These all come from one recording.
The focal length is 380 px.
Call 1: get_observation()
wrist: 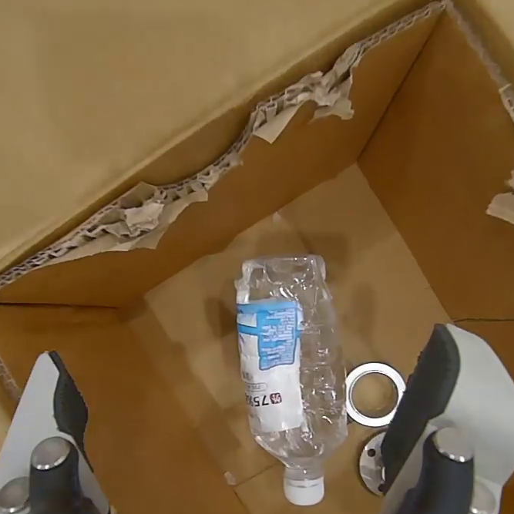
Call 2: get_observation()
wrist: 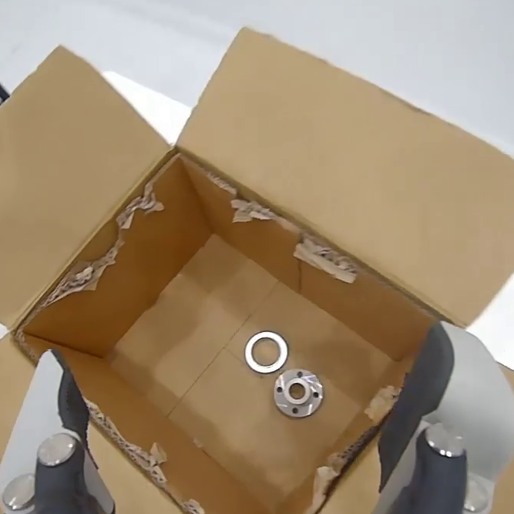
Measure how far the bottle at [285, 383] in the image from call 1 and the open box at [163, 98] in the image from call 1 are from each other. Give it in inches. 7.0
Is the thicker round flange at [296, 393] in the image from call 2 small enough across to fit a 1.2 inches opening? no
